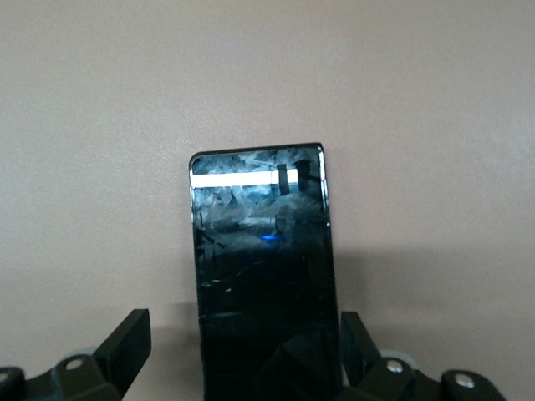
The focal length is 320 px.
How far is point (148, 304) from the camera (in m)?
0.179
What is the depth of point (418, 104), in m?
0.182
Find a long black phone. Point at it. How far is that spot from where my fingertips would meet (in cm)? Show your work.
Where the fingertips would meet: at (248, 319), depth ≈ 16.4 cm
Long black phone: at (262, 276), depth ≈ 17.0 cm
Forward = object depth - fingertip depth = 17.0 - 16.4 = 0.6 cm
Right of the fingertips ≈ 0.7 cm
Down from the fingertips ≈ -2.1 cm
Straight-line distance = √(forward² + right² + down²) = √(0.6² + 0.7² + (-2.1)²) = 2.3 cm
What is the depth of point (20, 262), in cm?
18.1
